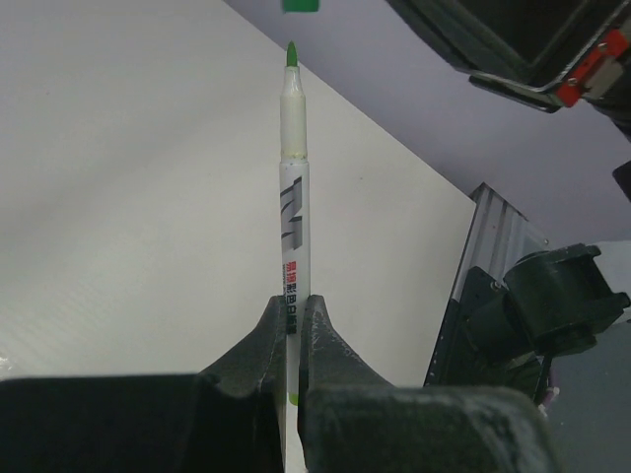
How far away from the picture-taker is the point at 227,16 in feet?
1.868

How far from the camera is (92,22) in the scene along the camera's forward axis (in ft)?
1.420

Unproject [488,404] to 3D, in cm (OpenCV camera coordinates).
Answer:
(1.5, 1.5, 3.4)

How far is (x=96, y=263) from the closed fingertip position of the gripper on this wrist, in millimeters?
221

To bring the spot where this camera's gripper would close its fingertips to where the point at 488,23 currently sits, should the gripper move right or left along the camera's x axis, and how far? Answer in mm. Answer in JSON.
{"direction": "right", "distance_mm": 53}

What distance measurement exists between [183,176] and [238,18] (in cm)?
34.5

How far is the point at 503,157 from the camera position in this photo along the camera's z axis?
59.3cm

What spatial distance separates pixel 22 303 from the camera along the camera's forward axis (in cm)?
25.8

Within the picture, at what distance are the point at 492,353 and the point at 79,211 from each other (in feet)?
1.350

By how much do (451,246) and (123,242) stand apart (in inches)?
15.50

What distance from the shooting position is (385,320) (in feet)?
1.298

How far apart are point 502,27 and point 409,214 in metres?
0.418

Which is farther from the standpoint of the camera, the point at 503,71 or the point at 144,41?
the point at 144,41

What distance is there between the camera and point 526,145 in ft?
1.864

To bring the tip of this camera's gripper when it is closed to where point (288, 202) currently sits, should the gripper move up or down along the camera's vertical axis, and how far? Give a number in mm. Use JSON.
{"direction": "up", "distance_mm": 37}

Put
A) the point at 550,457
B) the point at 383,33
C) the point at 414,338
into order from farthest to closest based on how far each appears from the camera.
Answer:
the point at 383,33, the point at 414,338, the point at 550,457

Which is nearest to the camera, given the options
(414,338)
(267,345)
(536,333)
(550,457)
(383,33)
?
(550,457)

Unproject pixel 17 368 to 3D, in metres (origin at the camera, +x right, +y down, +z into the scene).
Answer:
(-0.191, 0.081, 0.239)

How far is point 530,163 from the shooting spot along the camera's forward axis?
1.908 ft

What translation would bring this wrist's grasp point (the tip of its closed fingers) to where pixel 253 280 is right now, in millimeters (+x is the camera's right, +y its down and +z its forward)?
(-53, 12, 203)

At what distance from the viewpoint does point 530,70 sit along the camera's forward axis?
103 millimetres

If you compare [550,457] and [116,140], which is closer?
[550,457]

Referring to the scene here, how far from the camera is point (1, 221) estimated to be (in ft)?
0.918

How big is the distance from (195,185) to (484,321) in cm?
32.6

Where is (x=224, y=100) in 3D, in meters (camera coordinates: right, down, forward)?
(-0.117, -0.170, 0.465)

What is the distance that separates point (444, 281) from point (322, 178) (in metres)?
0.195

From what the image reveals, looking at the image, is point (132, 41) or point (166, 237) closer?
point (166, 237)
